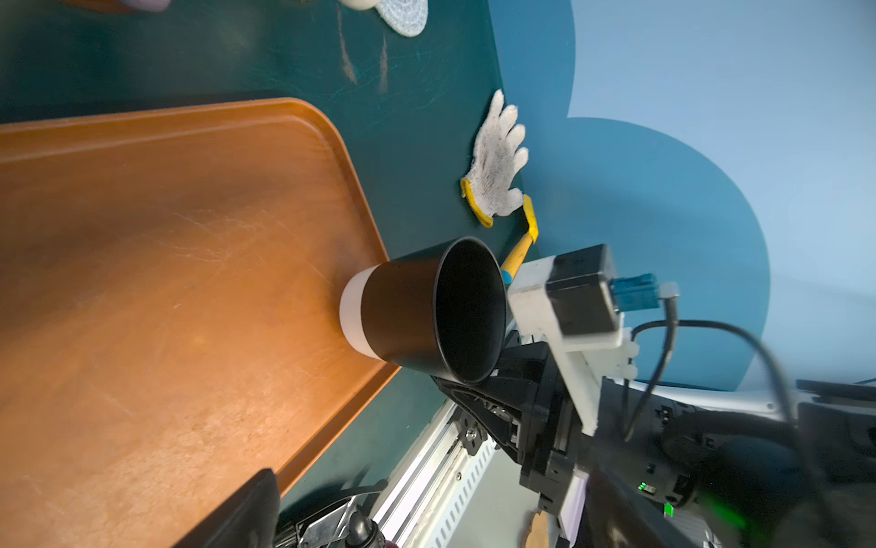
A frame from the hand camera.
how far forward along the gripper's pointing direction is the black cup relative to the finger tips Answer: 10.1 cm
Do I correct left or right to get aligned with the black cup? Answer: left
